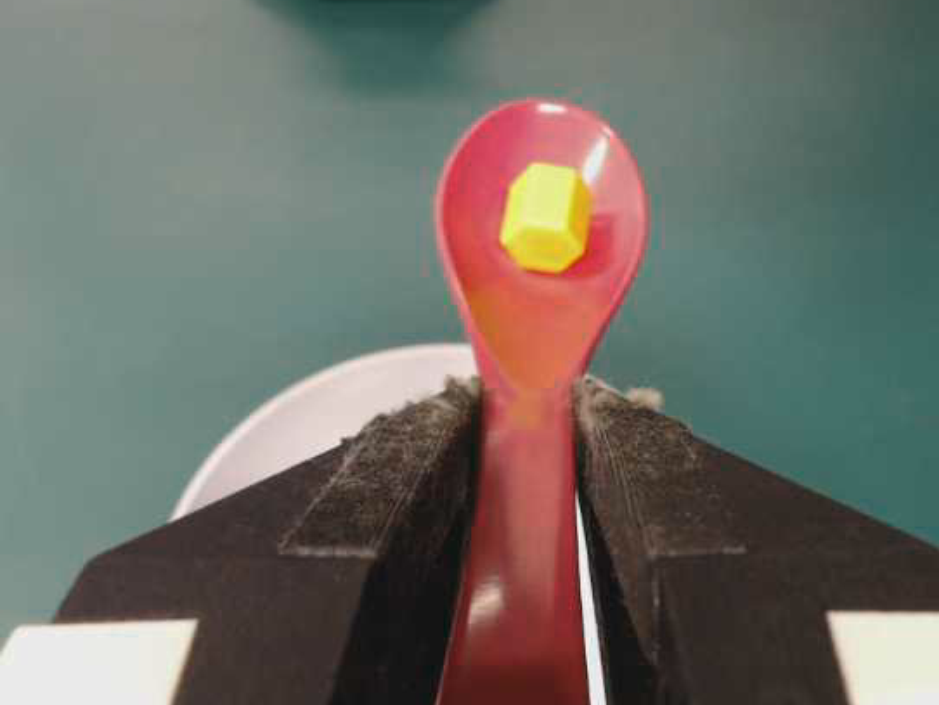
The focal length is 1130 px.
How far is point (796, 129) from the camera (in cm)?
53.8
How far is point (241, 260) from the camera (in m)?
0.466
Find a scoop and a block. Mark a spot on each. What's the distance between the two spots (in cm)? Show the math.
Scoop: at (529, 555), depth ≈ 13.1 cm
Block: at (544, 229), depth ≈ 17.9 cm
Difference across the image ≈ 4.4 cm
Depth difference = 17.9 − 13.1 = 4.8 cm
Distance = √(difference across the image² + depth difference²) = √(4.4² + 4.8²) = 6.5 cm
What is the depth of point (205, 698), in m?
0.077
